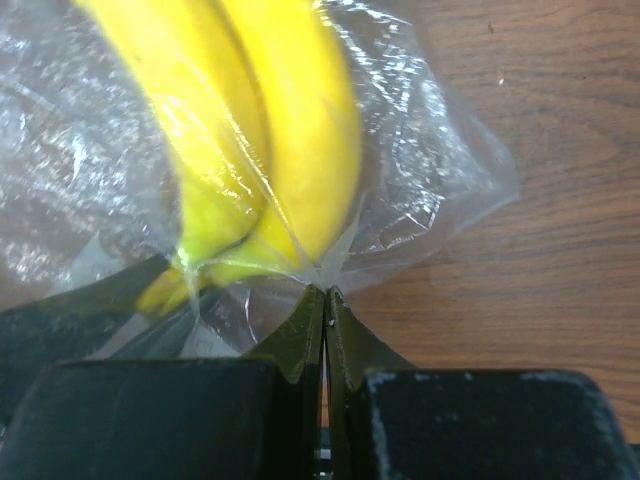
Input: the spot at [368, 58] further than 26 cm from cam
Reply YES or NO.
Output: NO
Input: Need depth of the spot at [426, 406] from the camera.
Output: 3.1 cm.
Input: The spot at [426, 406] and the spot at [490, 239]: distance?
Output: Approximately 18.7 cm.
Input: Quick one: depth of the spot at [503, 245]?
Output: That's 20.2 cm.
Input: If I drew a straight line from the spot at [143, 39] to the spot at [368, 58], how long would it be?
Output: Best guess: 9.4 cm.
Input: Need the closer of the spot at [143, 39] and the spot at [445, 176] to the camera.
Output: The spot at [143, 39] is in front.
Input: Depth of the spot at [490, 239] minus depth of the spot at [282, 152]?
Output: The gap is 4.8 cm.
